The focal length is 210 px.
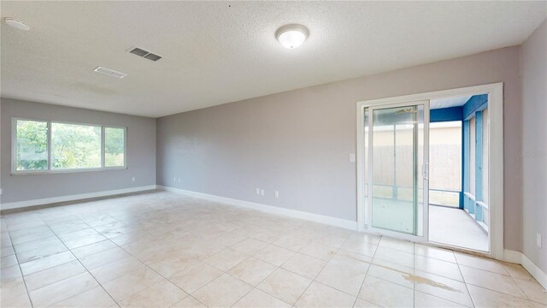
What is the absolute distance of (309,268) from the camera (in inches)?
93.1

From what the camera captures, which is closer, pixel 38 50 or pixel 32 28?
pixel 32 28

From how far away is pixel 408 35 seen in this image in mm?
2273

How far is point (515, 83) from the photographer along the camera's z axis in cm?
246

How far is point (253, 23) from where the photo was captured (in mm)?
2055

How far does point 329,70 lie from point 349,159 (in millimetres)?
1494

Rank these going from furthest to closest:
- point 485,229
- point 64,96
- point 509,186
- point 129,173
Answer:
point 129,173 → point 64,96 → point 485,229 → point 509,186

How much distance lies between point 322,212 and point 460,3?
3225 millimetres

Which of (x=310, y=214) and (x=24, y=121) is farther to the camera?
(x=24, y=121)

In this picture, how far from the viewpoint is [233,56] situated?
277 centimetres

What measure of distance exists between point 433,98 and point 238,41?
277 centimetres

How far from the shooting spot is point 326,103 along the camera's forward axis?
3.83 metres

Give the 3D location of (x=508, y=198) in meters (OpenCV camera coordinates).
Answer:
(2.83, 0.53, 2.51)

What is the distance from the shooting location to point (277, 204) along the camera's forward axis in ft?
14.7

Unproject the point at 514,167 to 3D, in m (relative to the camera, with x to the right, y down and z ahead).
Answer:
(2.86, 0.16, 2.47)

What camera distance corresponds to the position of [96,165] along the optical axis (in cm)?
623

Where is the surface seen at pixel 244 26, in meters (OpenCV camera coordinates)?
(-0.29, -1.29, 2.10)

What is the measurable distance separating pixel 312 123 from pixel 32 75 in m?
4.73

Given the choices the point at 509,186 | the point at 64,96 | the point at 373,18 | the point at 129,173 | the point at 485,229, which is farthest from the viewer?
the point at 129,173

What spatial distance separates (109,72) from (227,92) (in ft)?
6.49

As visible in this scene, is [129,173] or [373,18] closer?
[373,18]

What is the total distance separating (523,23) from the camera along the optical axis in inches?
81.0

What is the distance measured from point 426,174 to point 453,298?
1.64m
